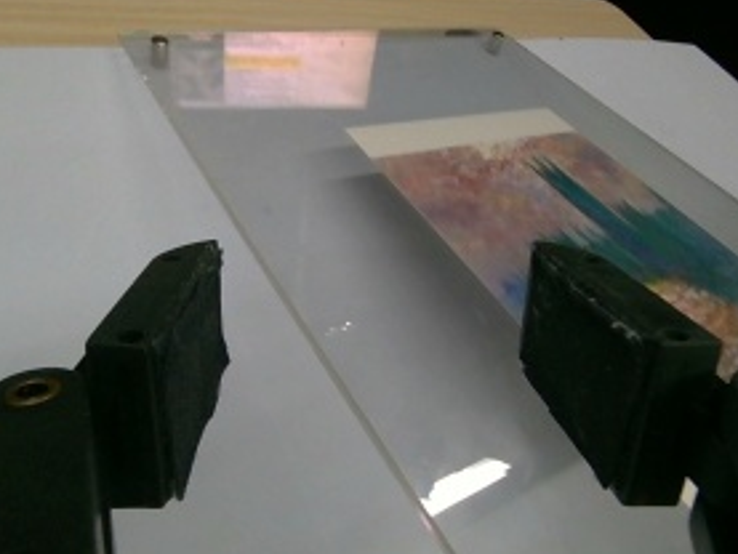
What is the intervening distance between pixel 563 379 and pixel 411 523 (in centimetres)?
11.1

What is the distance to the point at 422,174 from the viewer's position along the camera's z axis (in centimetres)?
28.9

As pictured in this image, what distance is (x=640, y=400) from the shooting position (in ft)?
0.251

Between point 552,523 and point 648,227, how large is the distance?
156 mm

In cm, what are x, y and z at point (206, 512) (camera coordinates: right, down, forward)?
(-4.7, 6.8, 16.2)

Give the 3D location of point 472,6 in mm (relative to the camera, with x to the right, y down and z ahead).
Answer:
(81, -213, 462)

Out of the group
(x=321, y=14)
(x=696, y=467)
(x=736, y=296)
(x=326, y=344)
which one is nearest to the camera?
(x=696, y=467)

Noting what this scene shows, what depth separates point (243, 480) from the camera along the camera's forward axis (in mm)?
171

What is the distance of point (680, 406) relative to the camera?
76 mm

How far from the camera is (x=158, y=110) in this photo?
0.249 metres

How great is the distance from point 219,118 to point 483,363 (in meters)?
0.158

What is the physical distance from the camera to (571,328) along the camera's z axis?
9.0 centimetres

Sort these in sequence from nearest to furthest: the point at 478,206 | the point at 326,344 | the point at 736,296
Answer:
1. the point at 326,344
2. the point at 736,296
3. the point at 478,206

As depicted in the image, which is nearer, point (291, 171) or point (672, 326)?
point (672, 326)

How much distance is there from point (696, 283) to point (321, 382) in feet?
0.545

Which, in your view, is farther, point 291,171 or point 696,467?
point 291,171

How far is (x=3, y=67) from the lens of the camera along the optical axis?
230 mm

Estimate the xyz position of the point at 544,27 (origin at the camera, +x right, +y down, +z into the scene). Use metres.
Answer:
(0.144, -0.206, 0.488)

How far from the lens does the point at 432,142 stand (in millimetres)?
307

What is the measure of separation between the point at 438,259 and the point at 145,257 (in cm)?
12.3

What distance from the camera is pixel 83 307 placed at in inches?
7.25

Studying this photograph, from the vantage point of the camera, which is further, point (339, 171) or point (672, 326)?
point (339, 171)

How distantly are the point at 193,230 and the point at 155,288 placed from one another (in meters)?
0.142
